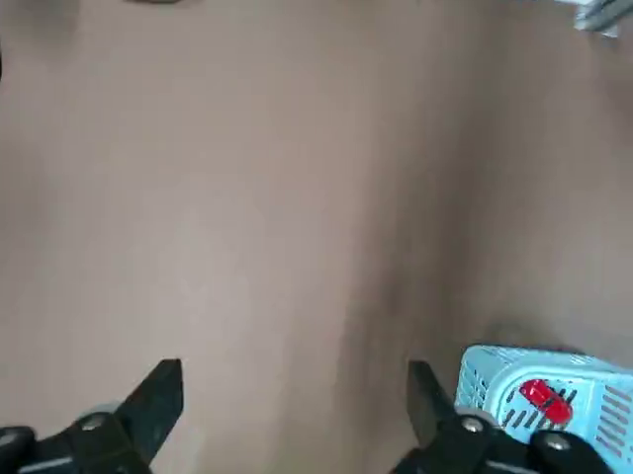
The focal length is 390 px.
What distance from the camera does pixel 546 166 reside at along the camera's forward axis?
26.01 inches

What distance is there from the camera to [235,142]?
63.7cm

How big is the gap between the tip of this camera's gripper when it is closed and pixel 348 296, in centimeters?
51.7

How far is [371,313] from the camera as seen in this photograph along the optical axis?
671mm

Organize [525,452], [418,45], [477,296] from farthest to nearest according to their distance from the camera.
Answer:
[477,296], [418,45], [525,452]

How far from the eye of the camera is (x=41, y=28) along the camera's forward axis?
24.00 inches

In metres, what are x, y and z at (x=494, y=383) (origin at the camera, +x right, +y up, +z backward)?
(0.237, -0.191, -0.514)

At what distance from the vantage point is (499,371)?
519 mm

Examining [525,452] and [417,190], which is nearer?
[525,452]

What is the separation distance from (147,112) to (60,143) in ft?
0.501

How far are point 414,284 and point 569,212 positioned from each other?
30.1 centimetres

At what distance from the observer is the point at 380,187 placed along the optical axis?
2.143 feet

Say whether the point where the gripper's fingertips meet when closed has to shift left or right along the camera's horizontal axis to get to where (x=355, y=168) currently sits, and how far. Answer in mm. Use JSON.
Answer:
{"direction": "right", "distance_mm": 71}

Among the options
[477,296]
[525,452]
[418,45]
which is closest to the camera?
[525,452]

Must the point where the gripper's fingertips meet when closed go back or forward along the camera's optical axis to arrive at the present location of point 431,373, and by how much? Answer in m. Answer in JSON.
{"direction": "back", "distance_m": 0.032}

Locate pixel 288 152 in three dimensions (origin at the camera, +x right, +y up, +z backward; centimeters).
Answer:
(-5.0, 15.0, -64.2)

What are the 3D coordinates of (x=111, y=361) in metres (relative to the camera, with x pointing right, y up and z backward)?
(-0.359, -0.208, -0.660)

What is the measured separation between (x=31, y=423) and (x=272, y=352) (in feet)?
1.437

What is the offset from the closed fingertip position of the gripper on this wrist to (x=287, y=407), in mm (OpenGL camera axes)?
(-47, -243, -524)

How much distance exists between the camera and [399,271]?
667 millimetres

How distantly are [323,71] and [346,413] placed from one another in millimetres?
594

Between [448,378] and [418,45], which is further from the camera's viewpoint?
[448,378]

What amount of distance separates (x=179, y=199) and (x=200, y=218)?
0.152 ft

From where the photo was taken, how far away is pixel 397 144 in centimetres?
64.8

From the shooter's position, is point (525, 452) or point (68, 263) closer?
point (525, 452)

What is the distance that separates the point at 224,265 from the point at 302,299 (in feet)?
0.479

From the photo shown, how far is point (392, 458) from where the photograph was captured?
696mm
